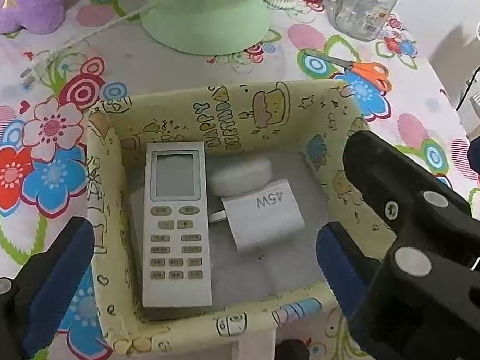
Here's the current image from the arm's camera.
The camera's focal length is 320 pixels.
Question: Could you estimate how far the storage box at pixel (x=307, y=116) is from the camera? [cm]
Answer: 25.8

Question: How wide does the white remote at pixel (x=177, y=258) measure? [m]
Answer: 0.043

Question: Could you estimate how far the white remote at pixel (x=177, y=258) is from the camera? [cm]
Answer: 19.5

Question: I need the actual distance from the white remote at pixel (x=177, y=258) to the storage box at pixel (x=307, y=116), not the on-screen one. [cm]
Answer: 15.4

